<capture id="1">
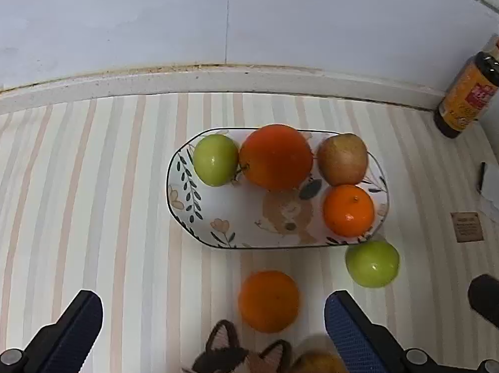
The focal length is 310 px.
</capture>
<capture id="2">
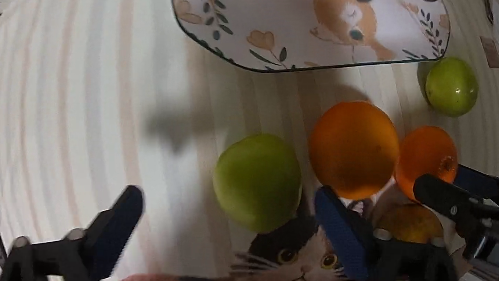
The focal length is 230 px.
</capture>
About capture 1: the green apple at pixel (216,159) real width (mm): 50
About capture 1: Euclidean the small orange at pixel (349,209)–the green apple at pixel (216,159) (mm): 150
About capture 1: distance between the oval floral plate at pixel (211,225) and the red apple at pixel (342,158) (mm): 166
